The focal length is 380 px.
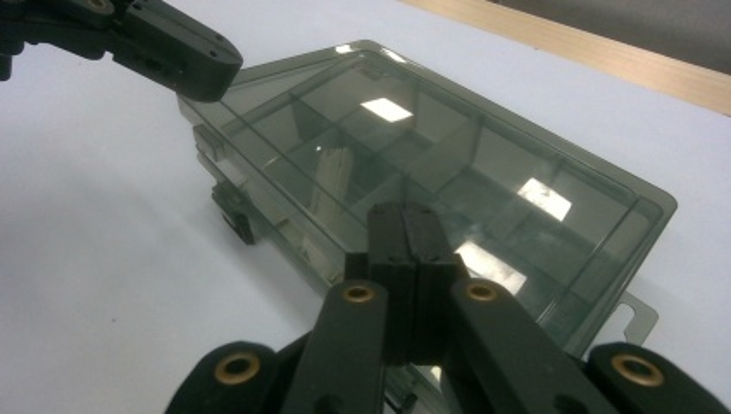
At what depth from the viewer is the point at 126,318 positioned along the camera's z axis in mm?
190

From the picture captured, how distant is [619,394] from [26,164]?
1.141 ft

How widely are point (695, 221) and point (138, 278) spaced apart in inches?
12.34

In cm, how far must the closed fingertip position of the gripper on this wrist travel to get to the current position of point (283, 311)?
10.3

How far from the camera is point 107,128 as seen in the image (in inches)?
11.13

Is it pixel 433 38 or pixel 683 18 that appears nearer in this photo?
pixel 433 38

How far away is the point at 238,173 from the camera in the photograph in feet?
0.628

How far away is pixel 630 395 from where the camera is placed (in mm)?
48

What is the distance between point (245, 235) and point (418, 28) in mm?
265

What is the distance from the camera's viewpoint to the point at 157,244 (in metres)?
0.217

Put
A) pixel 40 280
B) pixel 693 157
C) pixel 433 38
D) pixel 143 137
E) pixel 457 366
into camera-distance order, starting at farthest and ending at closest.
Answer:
pixel 433 38 > pixel 143 137 > pixel 693 157 > pixel 40 280 > pixel 457 366

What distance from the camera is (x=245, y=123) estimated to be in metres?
0.219

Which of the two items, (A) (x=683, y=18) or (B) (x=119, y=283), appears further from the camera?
(A) (x=683, y=18)

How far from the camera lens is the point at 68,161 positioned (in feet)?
0.860

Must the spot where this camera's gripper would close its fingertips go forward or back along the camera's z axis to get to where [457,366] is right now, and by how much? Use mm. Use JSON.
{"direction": "back", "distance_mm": 43}

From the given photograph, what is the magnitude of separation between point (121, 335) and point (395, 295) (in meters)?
0.174

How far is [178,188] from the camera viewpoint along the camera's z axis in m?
0.243

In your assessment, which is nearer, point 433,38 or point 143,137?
point 143,137

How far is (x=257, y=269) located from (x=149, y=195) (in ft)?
0.319

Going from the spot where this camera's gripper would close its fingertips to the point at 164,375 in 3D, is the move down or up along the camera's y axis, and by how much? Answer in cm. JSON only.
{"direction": "down", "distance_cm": 7.1}

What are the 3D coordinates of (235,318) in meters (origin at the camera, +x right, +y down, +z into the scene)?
(-0.065, 0.056, 0.188)

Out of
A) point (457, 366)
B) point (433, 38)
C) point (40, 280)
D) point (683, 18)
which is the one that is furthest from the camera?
point (683, 18)

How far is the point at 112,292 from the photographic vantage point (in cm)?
19.9

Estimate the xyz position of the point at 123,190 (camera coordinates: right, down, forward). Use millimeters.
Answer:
(-158, -11, 244)

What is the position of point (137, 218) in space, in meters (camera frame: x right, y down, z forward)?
(-0.140, 0.007, 0.229)

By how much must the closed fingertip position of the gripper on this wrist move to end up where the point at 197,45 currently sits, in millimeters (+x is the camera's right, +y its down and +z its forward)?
(-70, -66, 25)

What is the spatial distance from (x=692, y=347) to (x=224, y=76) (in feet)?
0.777
